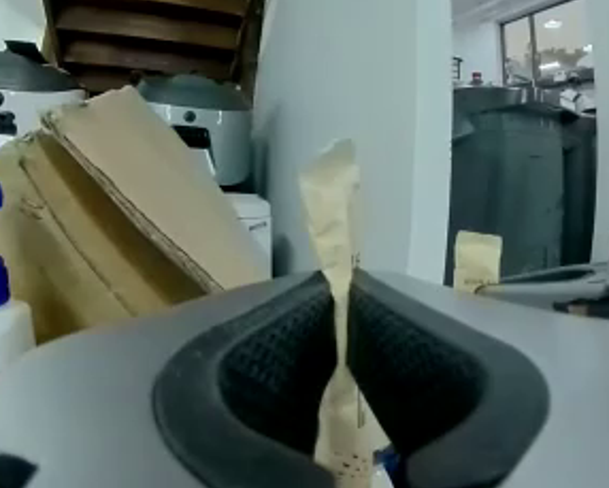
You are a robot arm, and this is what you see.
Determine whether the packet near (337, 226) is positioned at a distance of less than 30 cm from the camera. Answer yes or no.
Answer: Yes.
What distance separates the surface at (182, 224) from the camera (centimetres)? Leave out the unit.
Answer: 24.3
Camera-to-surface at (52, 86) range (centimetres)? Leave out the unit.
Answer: 88.2
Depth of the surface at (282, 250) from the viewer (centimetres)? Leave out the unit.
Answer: 147.6
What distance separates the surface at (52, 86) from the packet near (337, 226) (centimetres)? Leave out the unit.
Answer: 127.3
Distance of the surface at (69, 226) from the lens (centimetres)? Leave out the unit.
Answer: 19.7
